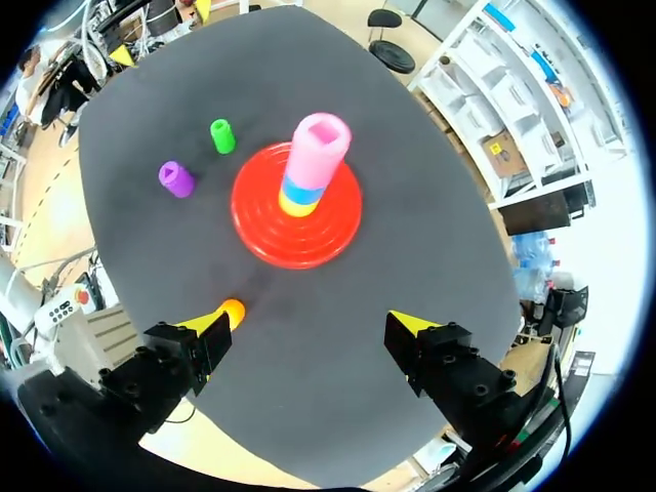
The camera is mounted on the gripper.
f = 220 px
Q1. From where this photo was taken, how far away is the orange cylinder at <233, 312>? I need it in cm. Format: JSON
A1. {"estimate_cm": 22.3}

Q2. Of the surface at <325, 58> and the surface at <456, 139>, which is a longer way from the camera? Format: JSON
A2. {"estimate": "surface at <456, 139>"}

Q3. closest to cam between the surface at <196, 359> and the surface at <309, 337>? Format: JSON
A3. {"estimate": "surface at <196, 359>"}

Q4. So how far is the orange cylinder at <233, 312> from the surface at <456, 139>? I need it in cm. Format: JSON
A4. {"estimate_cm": 162.5}

